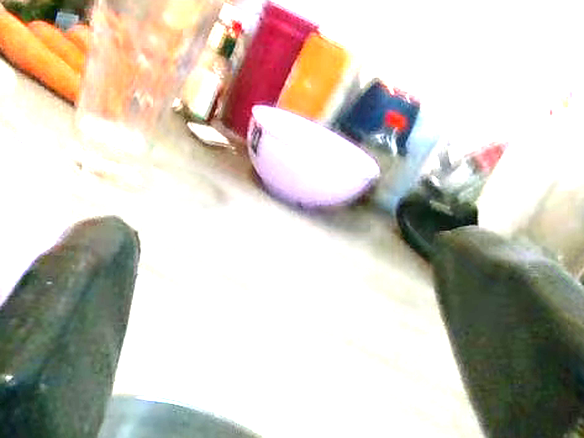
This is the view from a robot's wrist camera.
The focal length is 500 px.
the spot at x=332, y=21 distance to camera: 661 mm
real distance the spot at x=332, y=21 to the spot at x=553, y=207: 352 mm
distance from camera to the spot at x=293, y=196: 483 mm
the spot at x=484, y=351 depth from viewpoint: 84 mm
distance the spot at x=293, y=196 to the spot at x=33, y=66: 277 mm
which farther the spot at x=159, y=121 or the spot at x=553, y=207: the spot at x=553, y=207
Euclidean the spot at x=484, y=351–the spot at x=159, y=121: 310 mm
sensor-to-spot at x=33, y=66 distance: 454 mm
